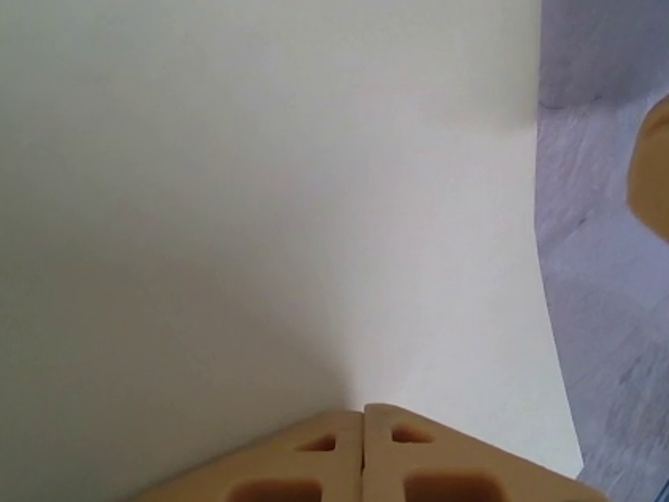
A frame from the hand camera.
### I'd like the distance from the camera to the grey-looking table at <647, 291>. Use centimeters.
19.3 centimeters

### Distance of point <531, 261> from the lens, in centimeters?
12.7 centimeters

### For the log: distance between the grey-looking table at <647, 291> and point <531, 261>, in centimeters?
8.9 centimeters

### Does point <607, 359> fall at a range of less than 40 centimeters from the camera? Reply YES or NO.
YES

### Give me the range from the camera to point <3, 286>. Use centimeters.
5.5 centimeters

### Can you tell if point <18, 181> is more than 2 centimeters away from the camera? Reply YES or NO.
YES

